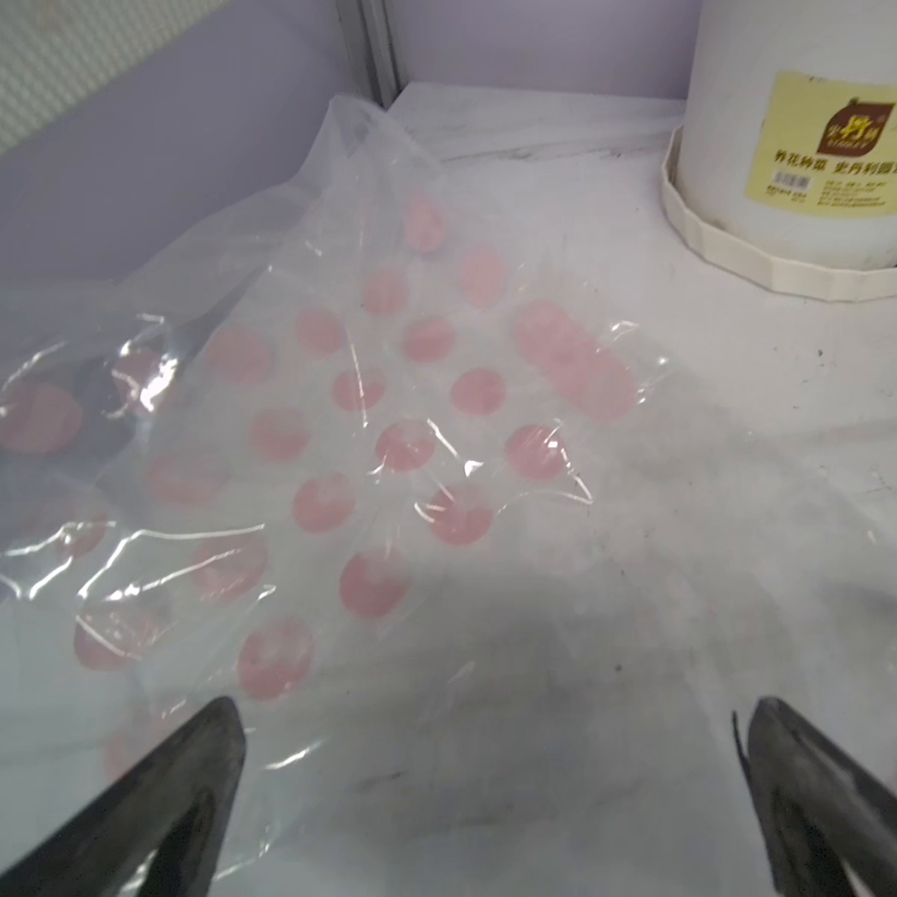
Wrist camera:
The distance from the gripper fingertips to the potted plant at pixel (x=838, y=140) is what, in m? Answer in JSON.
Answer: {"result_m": 0.231}
